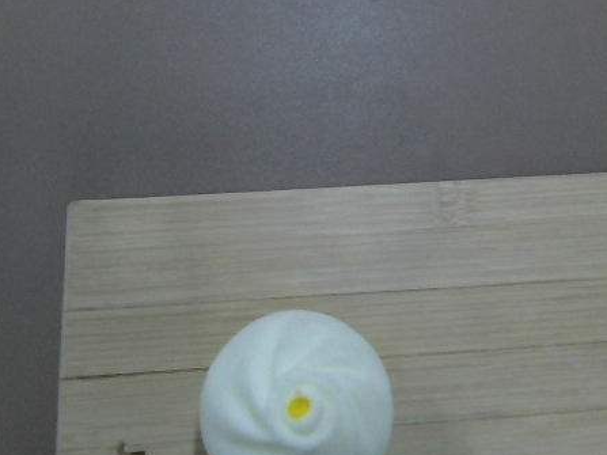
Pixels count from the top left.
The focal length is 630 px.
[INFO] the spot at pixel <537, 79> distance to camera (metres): 0.277
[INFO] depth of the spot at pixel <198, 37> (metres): 0.272
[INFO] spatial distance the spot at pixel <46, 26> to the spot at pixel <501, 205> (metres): 0.205
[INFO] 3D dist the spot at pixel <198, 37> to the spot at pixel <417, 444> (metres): 0.187
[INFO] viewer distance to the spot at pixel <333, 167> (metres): 0.257
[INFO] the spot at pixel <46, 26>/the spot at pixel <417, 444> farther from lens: spot at pixel <46, 26>
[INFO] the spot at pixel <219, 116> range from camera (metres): 0.261
